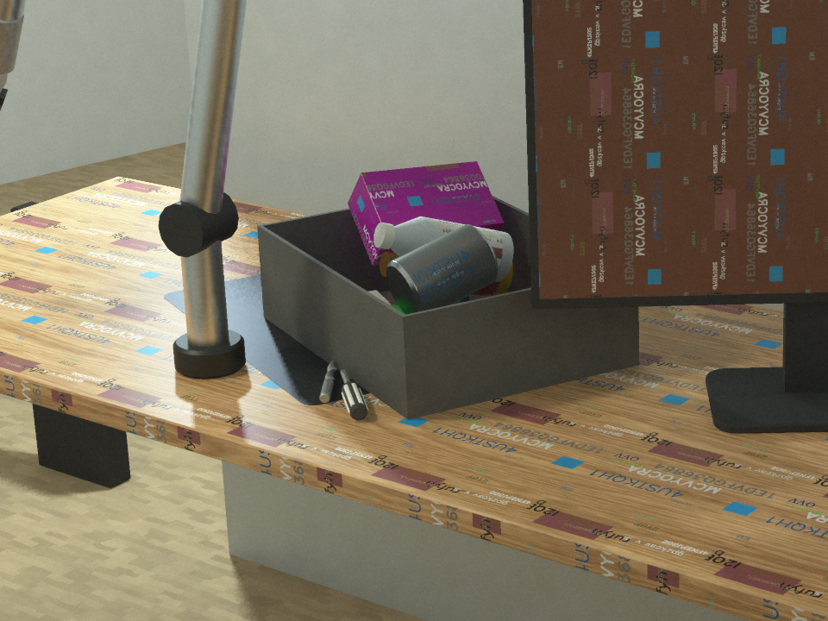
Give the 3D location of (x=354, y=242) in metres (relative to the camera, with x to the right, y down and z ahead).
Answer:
(-0.076, -0.086, 2.729)

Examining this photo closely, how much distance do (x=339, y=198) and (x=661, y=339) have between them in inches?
34.70

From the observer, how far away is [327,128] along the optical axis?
3294mm

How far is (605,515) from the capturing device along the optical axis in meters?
2.116

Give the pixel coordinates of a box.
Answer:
(422, 197)

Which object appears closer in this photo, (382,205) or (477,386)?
(477,386)

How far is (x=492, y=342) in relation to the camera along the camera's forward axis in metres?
2.390

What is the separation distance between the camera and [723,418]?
2306 millimetres

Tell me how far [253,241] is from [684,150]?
89.6cm

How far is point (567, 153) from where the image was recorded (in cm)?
227.9

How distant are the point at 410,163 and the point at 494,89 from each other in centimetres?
20.8

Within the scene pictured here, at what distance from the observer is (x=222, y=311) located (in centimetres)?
251.0

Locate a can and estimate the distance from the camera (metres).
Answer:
[442, 271], 2.429 metres

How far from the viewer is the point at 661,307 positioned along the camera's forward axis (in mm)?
2674

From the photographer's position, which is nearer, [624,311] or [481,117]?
[624,311]

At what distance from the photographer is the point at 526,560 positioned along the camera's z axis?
3.293 m

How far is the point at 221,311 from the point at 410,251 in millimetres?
231

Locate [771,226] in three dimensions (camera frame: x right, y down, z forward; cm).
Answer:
(38.0, -8.9, 229.3)

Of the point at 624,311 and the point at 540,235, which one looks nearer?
the point at 540,235
